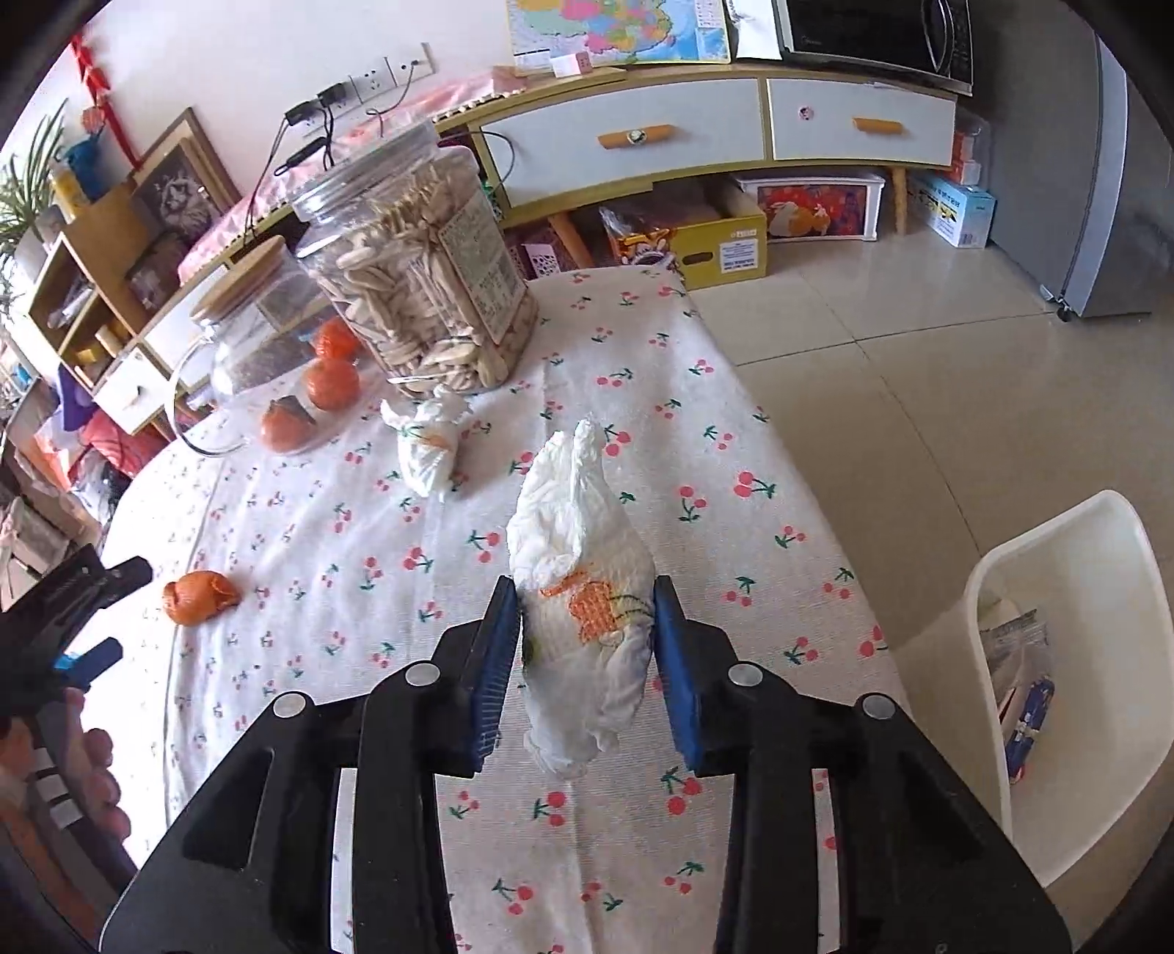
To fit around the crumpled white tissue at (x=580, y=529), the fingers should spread 32 millimetres.
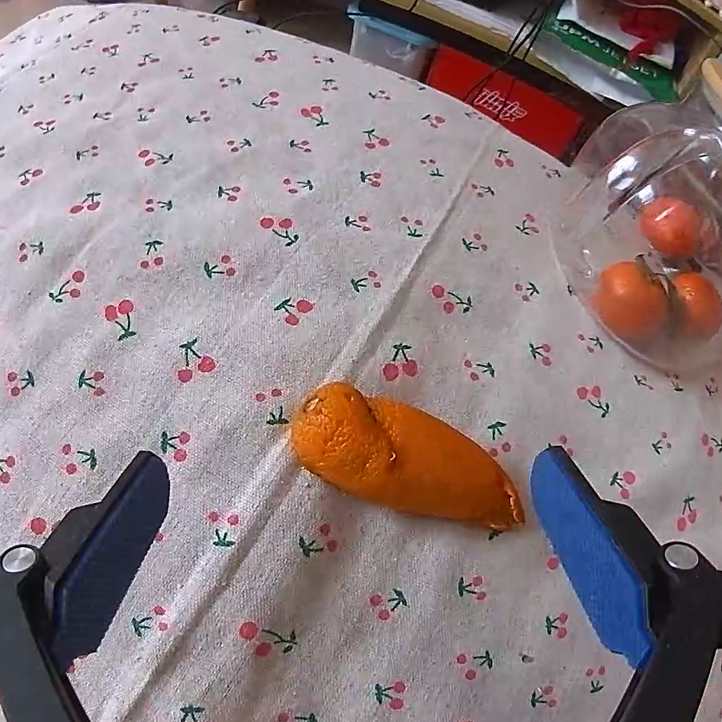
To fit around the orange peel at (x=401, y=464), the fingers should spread 34 millimetres.
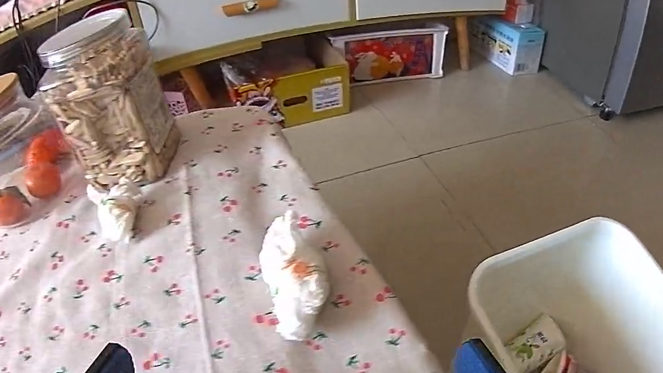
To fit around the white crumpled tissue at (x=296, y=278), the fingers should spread 39 millimetres.
